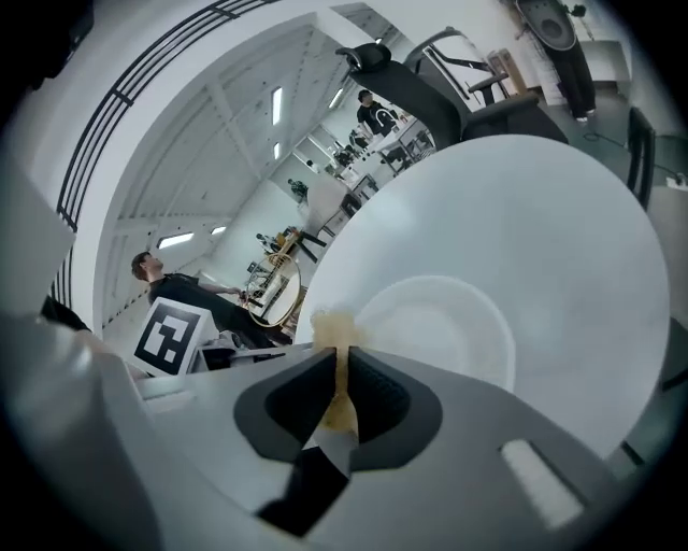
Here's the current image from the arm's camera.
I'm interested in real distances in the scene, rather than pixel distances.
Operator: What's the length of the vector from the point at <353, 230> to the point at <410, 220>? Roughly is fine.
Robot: Just about 156 millimetres.
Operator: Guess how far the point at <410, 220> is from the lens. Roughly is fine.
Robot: 239 millimetres from the camera.
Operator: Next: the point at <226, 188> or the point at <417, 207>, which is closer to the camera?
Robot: The point at <417, 207> is closer.
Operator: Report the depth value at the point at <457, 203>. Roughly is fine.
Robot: It's 178 millimetres away.
